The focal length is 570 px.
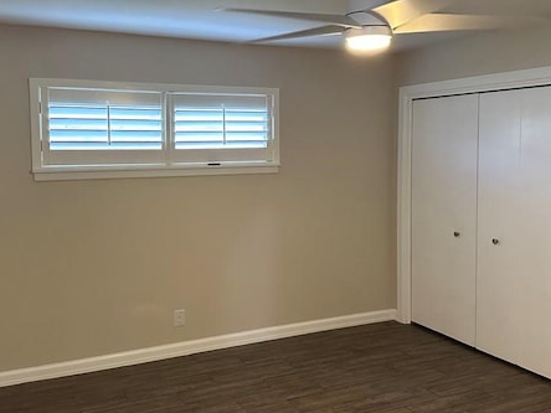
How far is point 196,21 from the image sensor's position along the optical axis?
3.40m

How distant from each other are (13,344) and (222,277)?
1.49 metres

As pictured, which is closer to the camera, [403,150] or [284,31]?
[284,31]

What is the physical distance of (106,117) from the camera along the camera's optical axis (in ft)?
12.5

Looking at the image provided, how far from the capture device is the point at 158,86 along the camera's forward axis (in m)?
3.92

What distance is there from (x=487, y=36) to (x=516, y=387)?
233 cm

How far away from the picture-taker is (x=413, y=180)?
4.72 m

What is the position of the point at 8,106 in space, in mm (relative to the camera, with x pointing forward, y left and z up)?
(3487, 1687, 633)

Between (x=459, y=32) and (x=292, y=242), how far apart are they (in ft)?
6.48

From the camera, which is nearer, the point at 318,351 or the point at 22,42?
the point at 22,42

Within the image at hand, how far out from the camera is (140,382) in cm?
374

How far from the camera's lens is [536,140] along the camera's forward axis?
3691mm

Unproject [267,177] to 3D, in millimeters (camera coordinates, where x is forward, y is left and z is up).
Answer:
(4382, 64, 223)

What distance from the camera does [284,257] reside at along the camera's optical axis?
178 inches

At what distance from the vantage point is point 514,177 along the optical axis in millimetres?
3867

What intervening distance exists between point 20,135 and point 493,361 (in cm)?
356

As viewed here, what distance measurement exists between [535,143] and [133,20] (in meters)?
2.66

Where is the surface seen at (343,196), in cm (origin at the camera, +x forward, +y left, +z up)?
(472, -56, 9)

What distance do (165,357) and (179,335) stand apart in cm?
18

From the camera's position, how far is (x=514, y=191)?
12.7 ft
